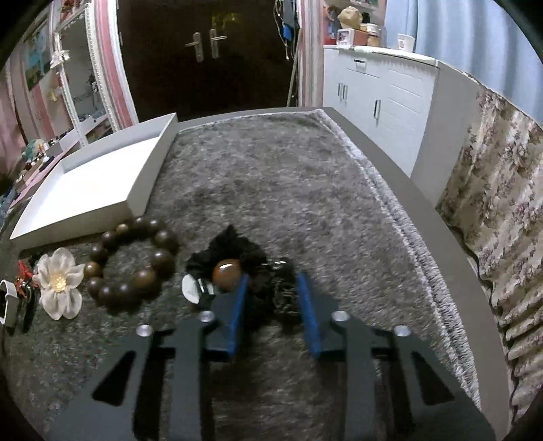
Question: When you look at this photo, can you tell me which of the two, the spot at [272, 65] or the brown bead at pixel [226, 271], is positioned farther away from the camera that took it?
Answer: The spot at [272, 65].

